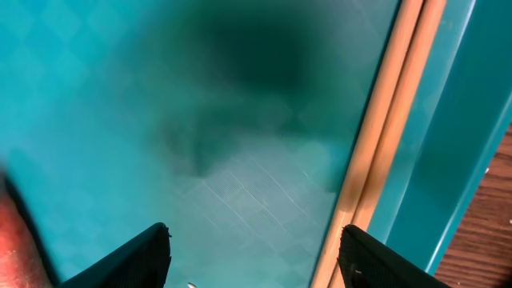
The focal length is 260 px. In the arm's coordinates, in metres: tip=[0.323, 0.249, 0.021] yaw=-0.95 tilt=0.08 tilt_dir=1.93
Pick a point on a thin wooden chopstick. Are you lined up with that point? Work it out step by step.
Thin wooden chopstick: at (398, 43)
Going straight down, the gripper lands at: (257, 198)
Gap right in the picture: about 0.047 m
Gap up in the picture: about 0.066 m
Picture right, in the arm's axes = (cos(yaw), sin(yaw)) = (cos(-0.95), sin(-0.95)) = (0.582, -0.813)
Picture up, in the arm's axes = (-sin(yaw), cos(yaw)) = (0.813, 0.582)
Move = gap right * picture right + gap up * picture up = 0.047 * (0.582, -0.813) + 0.066 * (0.813, 0.582) = (0.081, 0.000) m
Goal = tip + move = (0.323, 0.249) + (0.081, 0.000) = (0.404, 0.249) m
Distance to move = sqrt(0.081^2 + 0.000^2) = 0.081 m
Lined up (within 0.02 m)? 0.081 >= 0.02, so no
